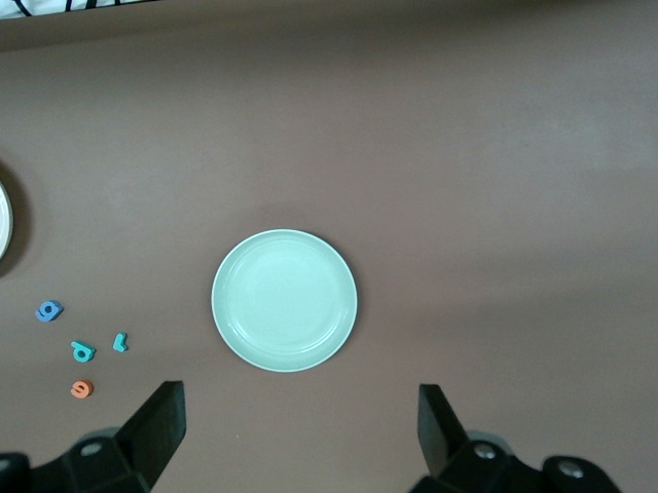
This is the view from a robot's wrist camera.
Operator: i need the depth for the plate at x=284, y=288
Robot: Roughly 22 in.
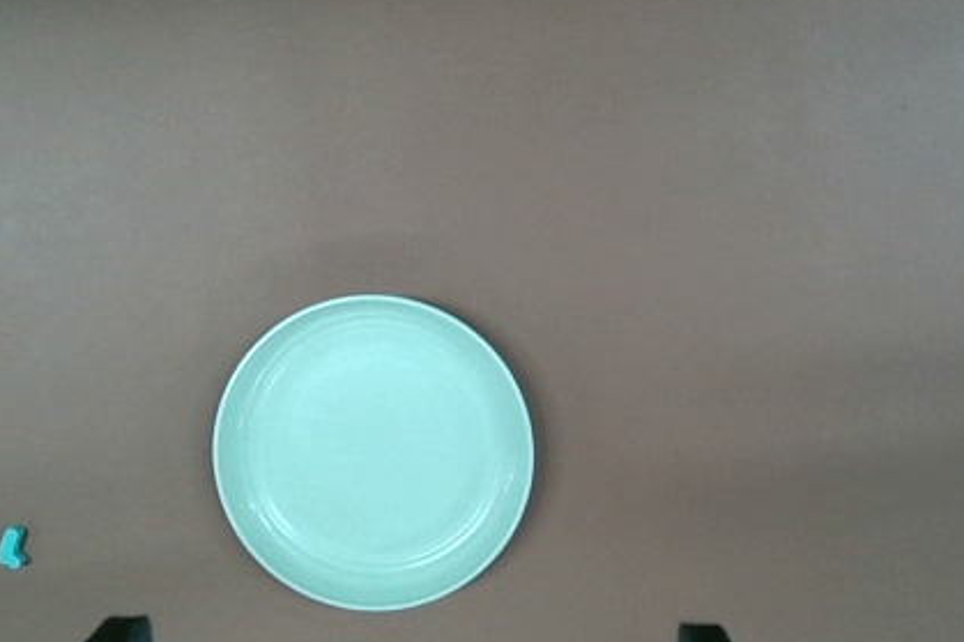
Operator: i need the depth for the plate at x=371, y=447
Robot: Roughly 22 in.
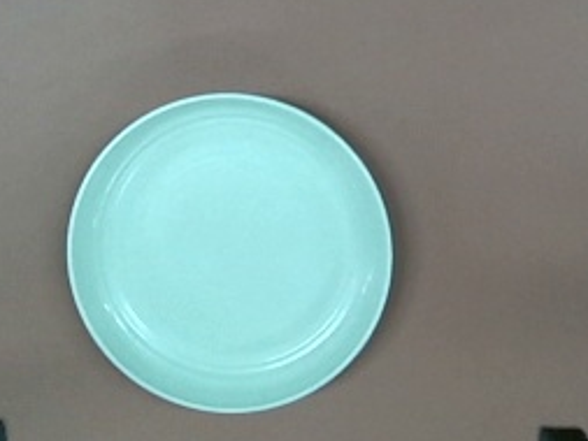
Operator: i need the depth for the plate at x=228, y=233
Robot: Roughly 22 in.
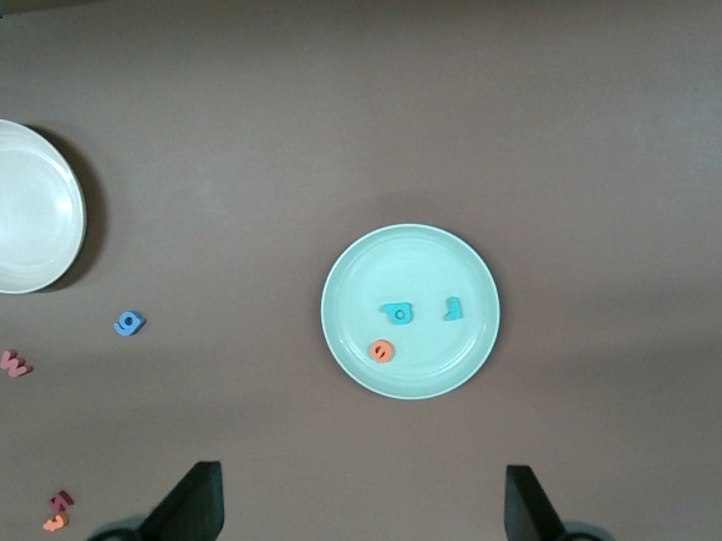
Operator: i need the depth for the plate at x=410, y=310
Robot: Roughly 22 in.
